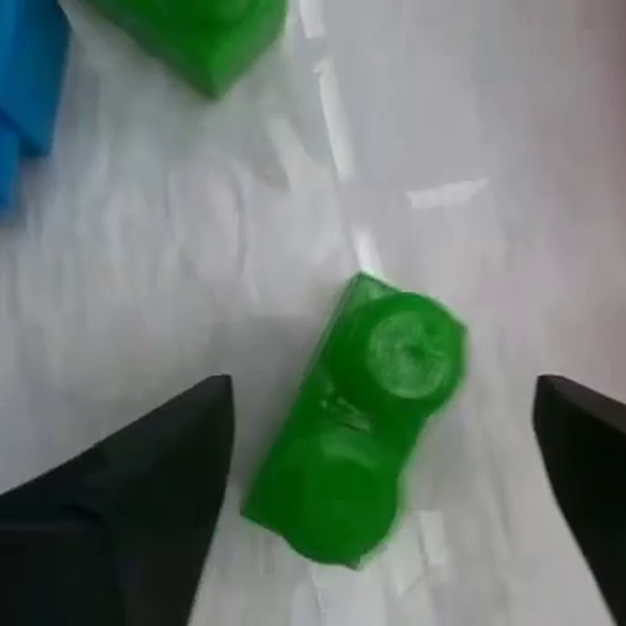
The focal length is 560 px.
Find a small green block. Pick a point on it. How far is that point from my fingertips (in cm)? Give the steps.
Where the fingertips would meet: at (383, 409), depth ≈ 10.9 cm
Small green block: at (366, 418), depth ≈ 12.1 cm
Ahead = object depth - fingertip depth = 12.1 - 10.9 = 1.2 cm
Right of the fingertips ≈ -0.3 cm
Down from the fingertips ≈ 0.4 cm
Straight-line distance = √(ahead² + right² + down²) = √(1.2² + (-0.3)² + 0.4²) = 1.3 cm
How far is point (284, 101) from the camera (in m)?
0.16
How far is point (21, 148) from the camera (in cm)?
14.1
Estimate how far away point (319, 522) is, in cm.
11.1
